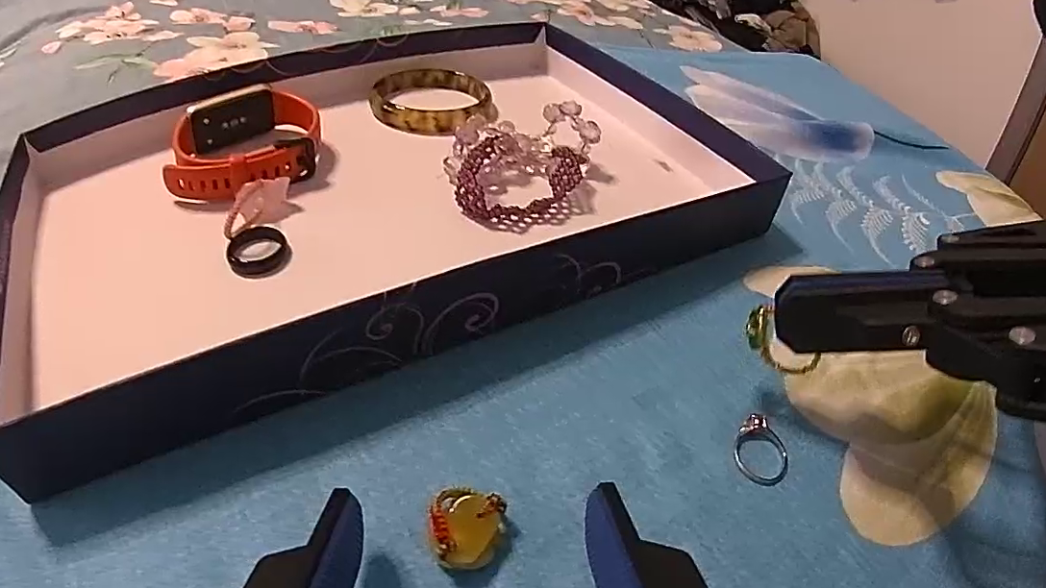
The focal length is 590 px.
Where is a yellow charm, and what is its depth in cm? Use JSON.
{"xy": [464, 518], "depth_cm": 13.1}
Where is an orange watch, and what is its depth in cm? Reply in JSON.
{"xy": [208, 171], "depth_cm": 20.6}
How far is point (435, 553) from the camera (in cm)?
13.2
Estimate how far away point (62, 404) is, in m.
0.113
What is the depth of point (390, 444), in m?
0.154
